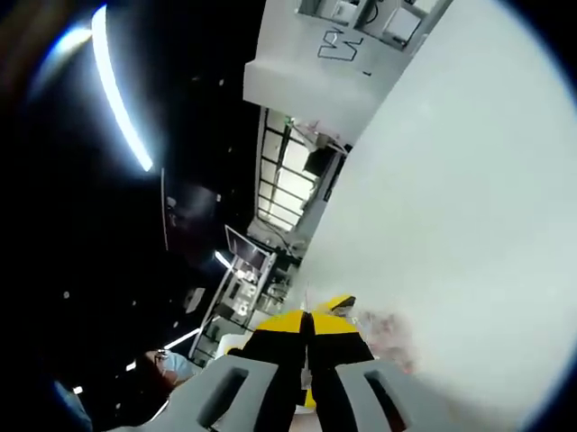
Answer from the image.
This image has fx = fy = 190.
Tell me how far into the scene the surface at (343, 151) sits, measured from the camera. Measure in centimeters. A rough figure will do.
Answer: 281 cm.
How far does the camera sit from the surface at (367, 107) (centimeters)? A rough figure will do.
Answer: 215 cm.
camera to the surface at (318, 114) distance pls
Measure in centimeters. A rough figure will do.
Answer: 251 cm.
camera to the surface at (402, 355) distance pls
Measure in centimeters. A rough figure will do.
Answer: 12 cm.
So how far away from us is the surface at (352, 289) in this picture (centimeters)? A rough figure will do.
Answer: 30 cm.
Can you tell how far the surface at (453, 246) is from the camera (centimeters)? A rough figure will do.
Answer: 14 cm.
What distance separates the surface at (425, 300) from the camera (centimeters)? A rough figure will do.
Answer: 14 cm.
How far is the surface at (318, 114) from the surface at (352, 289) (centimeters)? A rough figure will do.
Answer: 282 cm.
